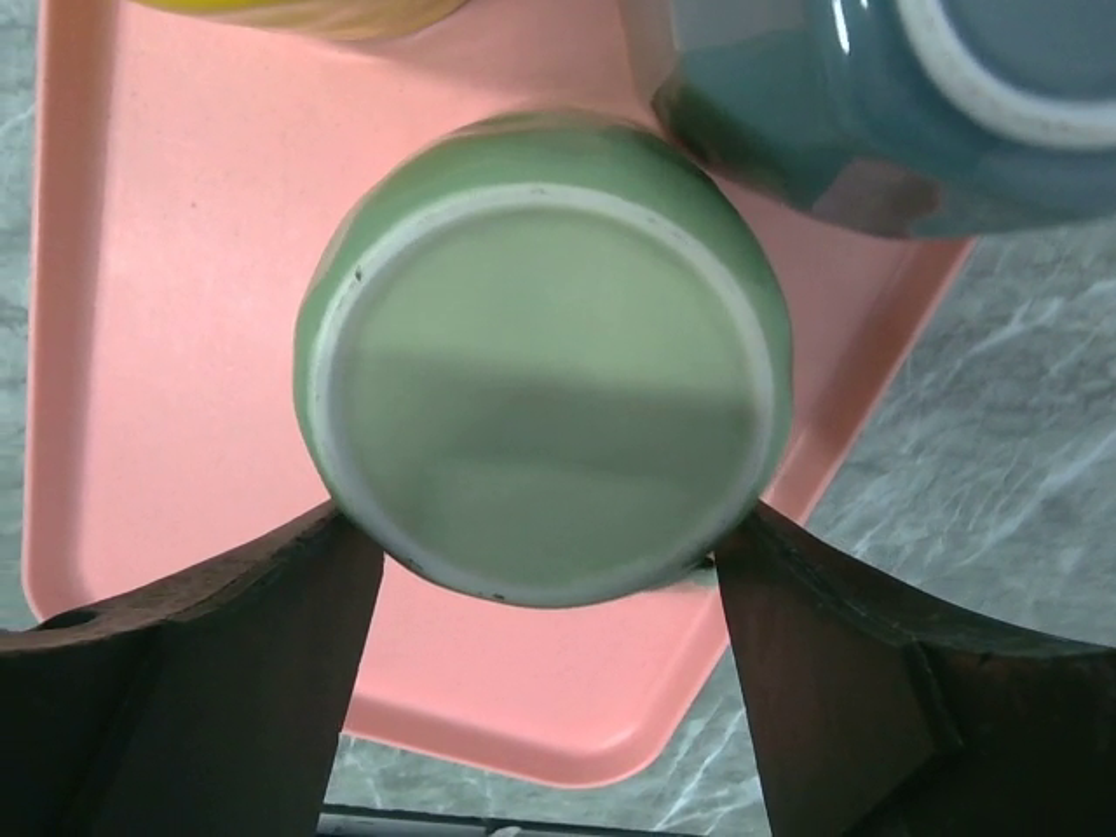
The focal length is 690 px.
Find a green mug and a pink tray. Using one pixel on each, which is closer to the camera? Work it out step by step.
Green mug: at (544, 335), depth ≈ 10.0 cm
Pink tray: at (206, 152), depth ≈ 17.2 cm
Compare the depths: 10.0 < 17.2
Closer to the camera: green mug
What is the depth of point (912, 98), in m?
0.066
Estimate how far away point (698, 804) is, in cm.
28.1
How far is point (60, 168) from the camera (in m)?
0.167
